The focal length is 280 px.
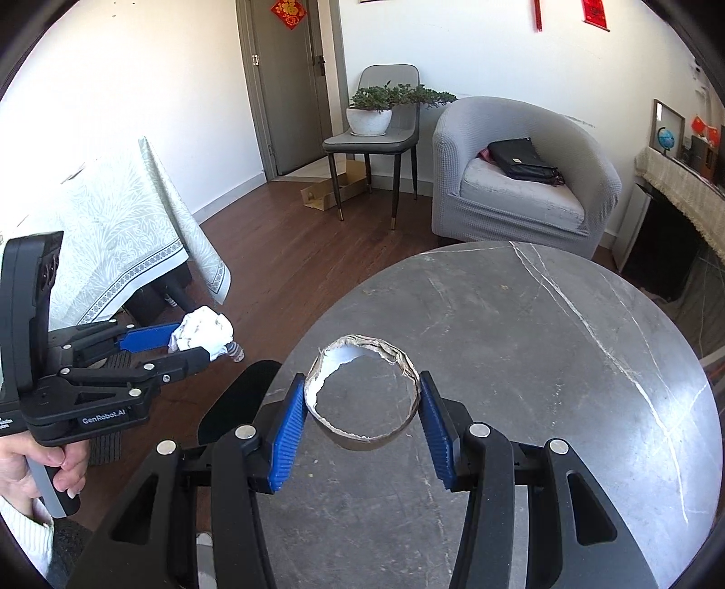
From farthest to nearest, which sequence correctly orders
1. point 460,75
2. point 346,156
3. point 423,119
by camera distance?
point 346,156 → point 423,119 → point 460,75

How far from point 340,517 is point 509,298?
0.741 ft

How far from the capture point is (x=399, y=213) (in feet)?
4.729

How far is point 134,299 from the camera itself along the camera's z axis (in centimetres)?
88.9

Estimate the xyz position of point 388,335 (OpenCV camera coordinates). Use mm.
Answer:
(21, 24, 217)

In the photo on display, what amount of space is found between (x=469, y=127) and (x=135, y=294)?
153.5 cm

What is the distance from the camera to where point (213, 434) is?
16.33 inches

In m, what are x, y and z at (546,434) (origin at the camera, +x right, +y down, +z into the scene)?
(0.125, 0.087, 0.143)

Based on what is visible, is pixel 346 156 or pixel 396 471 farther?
pixel 346 156

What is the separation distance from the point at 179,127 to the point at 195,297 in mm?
1229

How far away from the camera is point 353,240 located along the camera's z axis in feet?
4.189

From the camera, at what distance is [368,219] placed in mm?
1411

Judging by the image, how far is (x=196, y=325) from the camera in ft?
0.598

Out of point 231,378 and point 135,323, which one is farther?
point 135,323

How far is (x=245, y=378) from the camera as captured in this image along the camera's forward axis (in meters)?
0.466

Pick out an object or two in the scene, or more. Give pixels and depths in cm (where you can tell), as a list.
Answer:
- torn cardboard ring (362, 437)
- paper ball (201, 333): 17.8 cm

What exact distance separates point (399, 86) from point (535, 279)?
132.8 cm

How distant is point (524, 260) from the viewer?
0.891 ft
